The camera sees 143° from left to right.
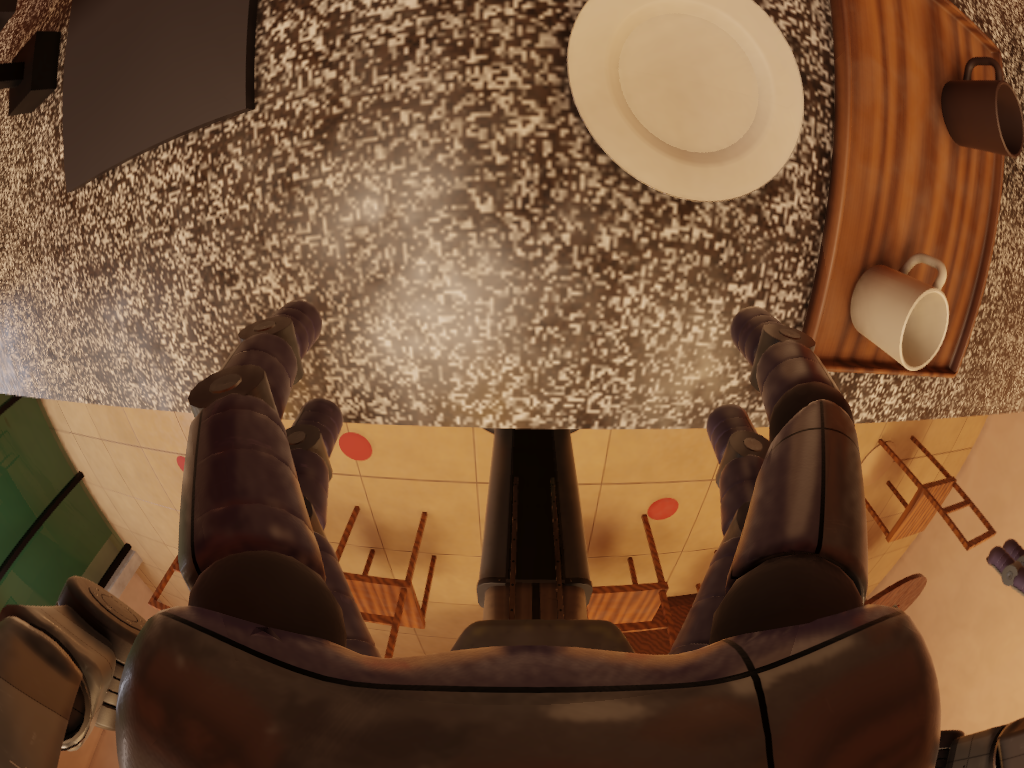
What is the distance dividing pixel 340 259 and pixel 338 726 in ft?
1.274

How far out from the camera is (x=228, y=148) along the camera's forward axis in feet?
0.950

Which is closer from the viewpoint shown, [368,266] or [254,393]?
[254,393]

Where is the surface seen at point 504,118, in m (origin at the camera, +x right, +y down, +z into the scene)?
(-0.006, -0.219, 0.288)

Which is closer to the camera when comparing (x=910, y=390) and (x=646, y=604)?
(x=910, y=390)

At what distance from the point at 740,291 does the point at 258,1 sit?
1.843 feet

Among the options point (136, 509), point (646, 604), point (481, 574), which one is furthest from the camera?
point (136, 509)

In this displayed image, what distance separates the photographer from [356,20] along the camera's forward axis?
23.8 centimetres

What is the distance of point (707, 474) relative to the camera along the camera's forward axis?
76.47 inches

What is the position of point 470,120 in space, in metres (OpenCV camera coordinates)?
(-0.034, -0.218, 0.290)

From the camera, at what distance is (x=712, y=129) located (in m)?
0.276

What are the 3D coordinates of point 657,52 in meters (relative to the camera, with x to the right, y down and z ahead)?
(0.121, -0.276, 0.246)

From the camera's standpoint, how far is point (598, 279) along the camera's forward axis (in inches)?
14.01

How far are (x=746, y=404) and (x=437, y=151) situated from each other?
0.413 meters

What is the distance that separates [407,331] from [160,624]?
14.75 inches

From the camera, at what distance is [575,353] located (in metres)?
0.393

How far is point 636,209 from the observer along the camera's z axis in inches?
12.70

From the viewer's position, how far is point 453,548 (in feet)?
7.443

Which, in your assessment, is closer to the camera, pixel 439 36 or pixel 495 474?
pixel 439 36

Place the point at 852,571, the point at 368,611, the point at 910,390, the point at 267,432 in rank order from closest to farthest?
the point at 852,571
the point at 267,432
the point at 910,390
the point at 368,611

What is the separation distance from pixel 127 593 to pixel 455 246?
606.7cm

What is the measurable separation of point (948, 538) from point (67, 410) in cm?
784.0

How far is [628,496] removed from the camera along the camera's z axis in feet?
6.625
